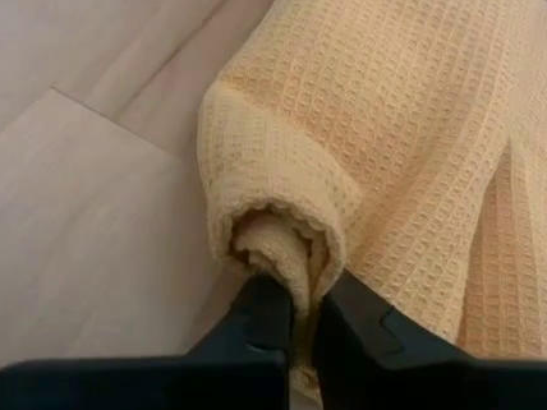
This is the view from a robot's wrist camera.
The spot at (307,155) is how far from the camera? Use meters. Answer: 0.119 meters.
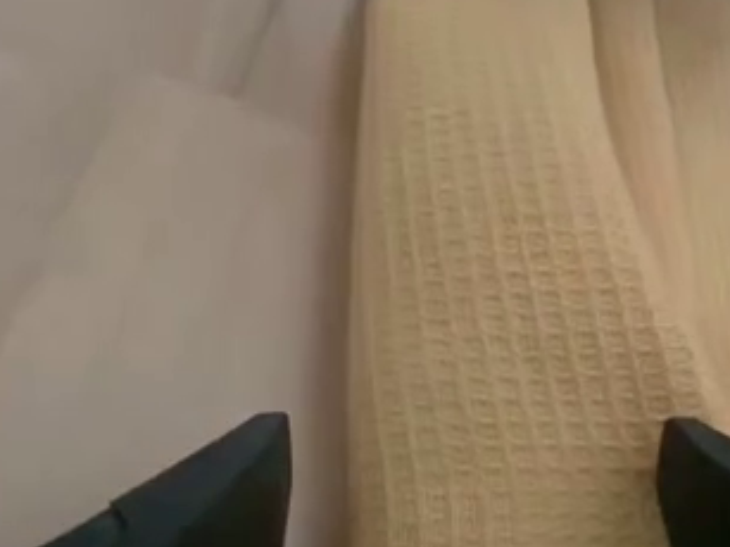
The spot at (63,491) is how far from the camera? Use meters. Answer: 0.112 meters.
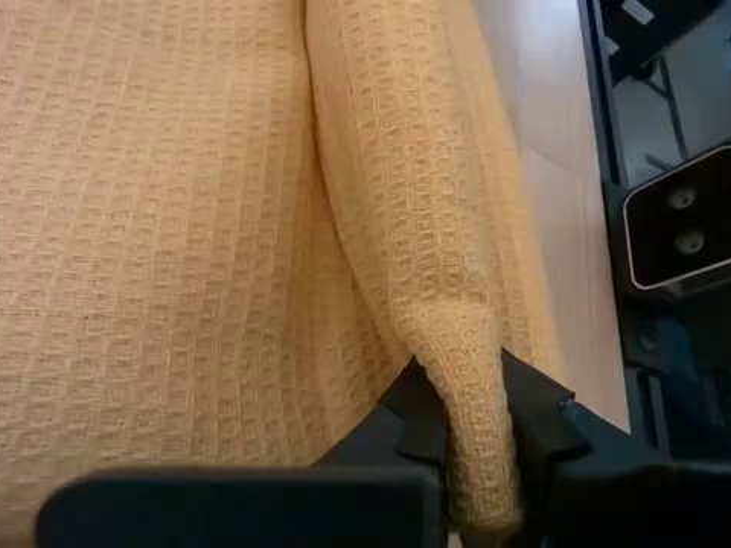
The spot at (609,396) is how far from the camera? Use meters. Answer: 0.141 meters.
